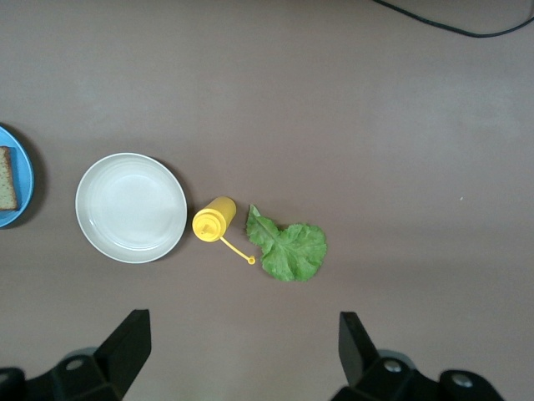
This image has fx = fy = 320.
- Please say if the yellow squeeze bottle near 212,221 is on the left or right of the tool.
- left
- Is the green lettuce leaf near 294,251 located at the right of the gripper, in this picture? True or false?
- true
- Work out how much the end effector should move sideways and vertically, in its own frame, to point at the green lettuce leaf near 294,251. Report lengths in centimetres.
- right: 6.0 cm, down: 7.6 cm
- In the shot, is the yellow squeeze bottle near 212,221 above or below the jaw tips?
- above
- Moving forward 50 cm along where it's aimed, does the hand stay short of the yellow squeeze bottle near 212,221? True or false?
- false
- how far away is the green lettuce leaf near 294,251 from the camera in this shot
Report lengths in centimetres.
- around 58.1 cm
